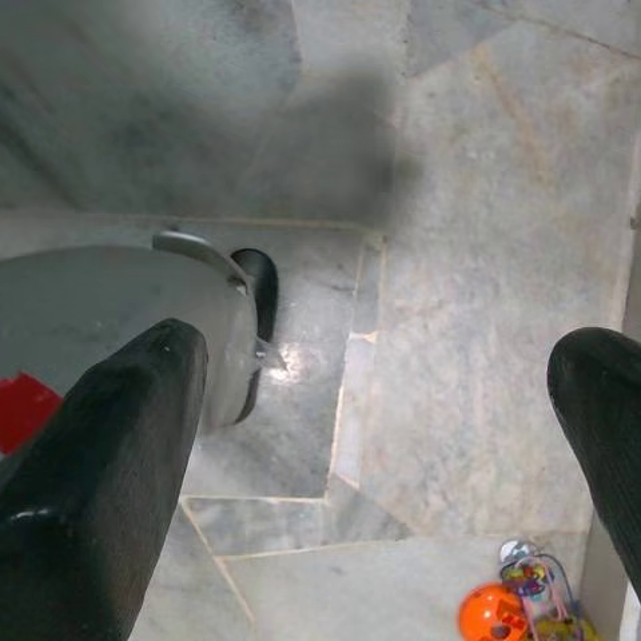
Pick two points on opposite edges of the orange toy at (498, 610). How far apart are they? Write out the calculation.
True span ≈ 7.6 cm
Edges: (458, 610), (522, 610)
Span in the image = 522 - 458 = 64 px
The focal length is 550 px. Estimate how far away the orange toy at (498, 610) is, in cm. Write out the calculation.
Distance from the camera = focal length · true span / span in the image = 550 · 7.6 / 64 = 65.3 cm
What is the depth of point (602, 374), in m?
0.083
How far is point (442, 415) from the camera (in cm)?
64.5
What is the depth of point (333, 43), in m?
0.593
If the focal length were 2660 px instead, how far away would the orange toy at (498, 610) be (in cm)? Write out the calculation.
Distance from the camera = focal length · true span / span in the image = 2660 · 7.6 / 64 = 315.9 cm
